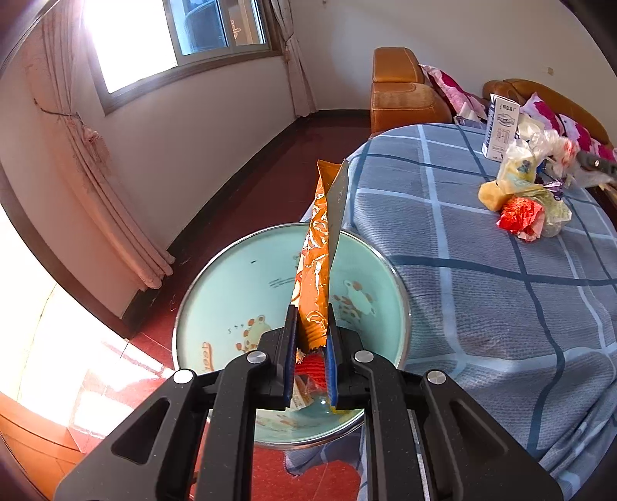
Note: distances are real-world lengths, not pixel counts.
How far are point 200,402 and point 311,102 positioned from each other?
2721 mm

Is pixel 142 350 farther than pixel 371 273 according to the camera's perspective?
Yes

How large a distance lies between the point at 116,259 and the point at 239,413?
1.08 metres

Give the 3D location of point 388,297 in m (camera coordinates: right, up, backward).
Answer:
(0.073, -0.040, -0.209)

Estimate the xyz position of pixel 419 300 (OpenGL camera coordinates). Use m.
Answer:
(0.091, -0.038, -0.178)

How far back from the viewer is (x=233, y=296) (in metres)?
0.29

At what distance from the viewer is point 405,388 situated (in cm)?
6.5

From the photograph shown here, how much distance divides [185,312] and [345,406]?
209mm

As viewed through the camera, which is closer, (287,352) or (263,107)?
(287,352)

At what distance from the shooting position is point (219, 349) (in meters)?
0.26

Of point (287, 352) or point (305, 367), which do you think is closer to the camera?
point (287, 352)

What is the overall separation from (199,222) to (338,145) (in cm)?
130.5

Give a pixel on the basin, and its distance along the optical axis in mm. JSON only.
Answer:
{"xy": [269, 278], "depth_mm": 312}

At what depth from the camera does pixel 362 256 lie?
9.32 inches

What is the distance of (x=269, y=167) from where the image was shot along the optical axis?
1780 mm

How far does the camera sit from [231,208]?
144.7 cm

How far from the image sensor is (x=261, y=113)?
168.5 cm

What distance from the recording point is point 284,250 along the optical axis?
289 millimetres
